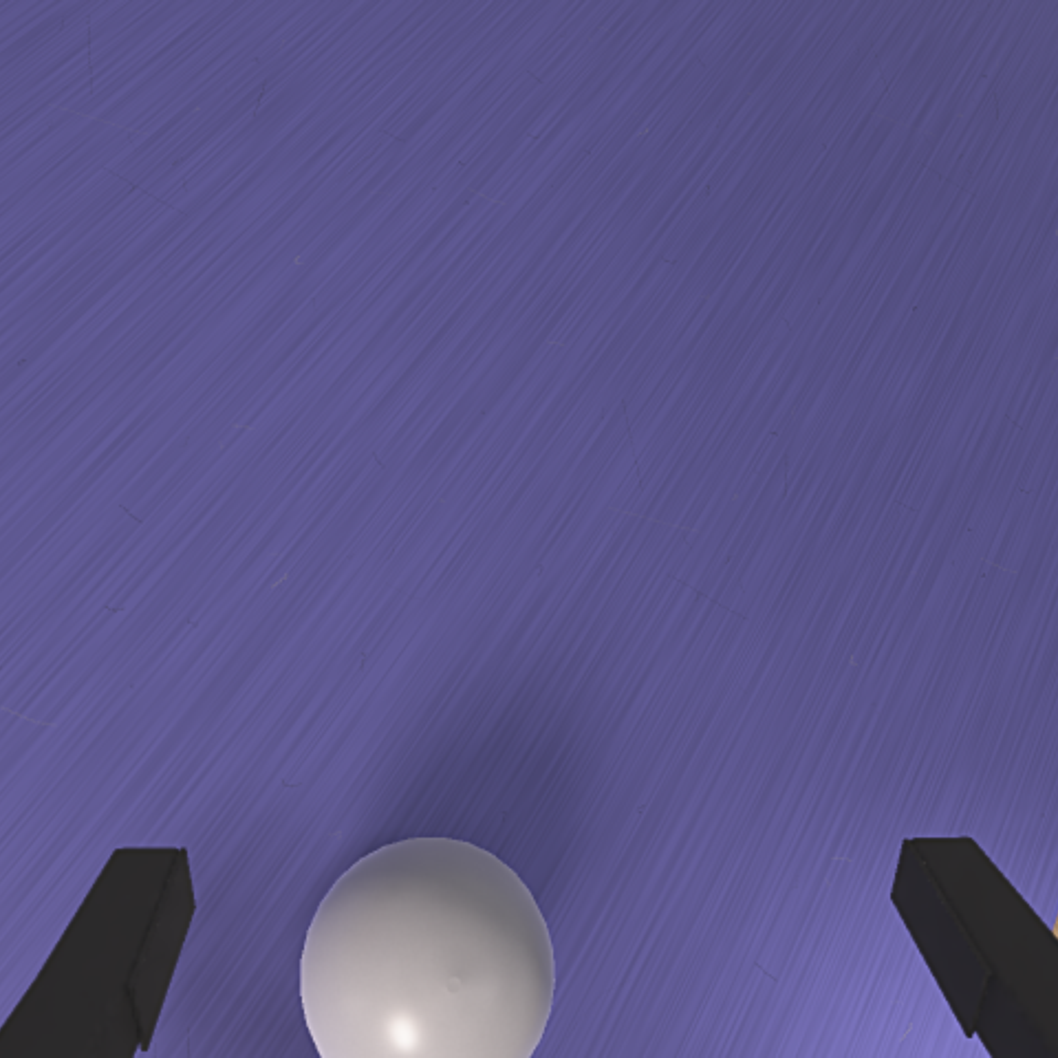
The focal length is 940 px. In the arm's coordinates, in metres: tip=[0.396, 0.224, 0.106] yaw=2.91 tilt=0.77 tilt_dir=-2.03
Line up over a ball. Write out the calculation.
Ball: pixel (428, 957)
Spot straight below the gripper: (425, 865)
Gap right in the picture ≈ -0.001 m
Gap up in the picture ≈ -0.018 m
Picture right, in the arm's axes = (cos(yaw), sin(yaw)) = (cos(2.91), sin(2.91)) = (-0.973, 0.230)
Picture up, in the arm's axes = (-sin(yaw), cos(yaw)) = (-0.230, -0.973)
Move = gap right * picture right + gap up * picture up = -0.001 * (-0.973, 0.230) + (-0.018) * (-0.230, -0.973) = (0.005, 0.017) m
Goal = tip + move = (0.396, 0.224) + (0.005, 0.017) = (0.401, 0.241) m
Distance to move = sqrt(0.005^2 + 0.017^2) = 0.018 m
Lined up already (within 0.02 m)? 0.018 < 0.02, so yes
